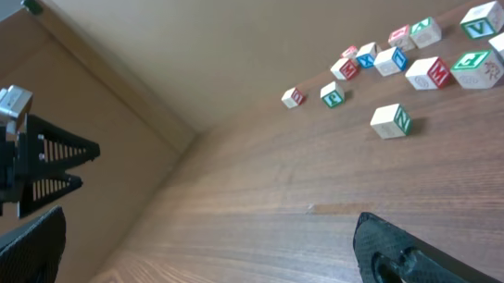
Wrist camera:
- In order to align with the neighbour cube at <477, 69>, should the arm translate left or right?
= right
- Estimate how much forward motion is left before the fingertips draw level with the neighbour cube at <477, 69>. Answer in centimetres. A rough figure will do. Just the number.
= 24
